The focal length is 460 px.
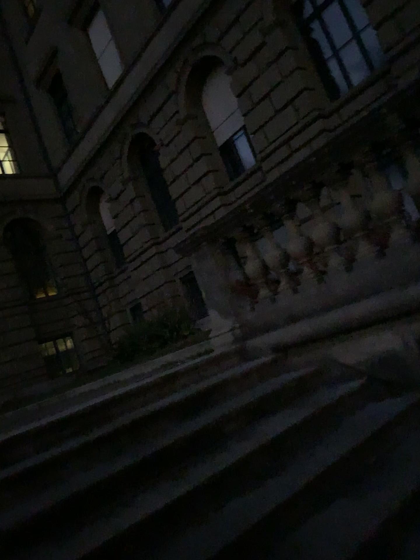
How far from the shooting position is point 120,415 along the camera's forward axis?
9.22 ft

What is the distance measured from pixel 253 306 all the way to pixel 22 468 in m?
2.23

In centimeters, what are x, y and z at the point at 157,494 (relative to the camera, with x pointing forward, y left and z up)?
(200, 22, -95)

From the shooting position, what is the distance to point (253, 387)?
3.08 meters

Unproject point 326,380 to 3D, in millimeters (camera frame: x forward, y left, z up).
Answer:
(3094, -781, -711)

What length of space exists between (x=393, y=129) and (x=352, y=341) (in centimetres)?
137

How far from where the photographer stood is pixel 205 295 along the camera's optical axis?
4250mm

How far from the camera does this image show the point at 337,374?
10.3 ft

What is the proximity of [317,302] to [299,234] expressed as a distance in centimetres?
53

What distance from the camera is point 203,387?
3.11 meters

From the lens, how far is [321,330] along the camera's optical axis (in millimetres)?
3174

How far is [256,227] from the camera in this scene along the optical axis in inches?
151

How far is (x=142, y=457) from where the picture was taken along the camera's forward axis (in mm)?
2330

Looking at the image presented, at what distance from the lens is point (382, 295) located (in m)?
2.89

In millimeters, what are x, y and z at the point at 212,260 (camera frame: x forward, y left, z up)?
(4195, -30, 124)

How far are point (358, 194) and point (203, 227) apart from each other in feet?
4.75
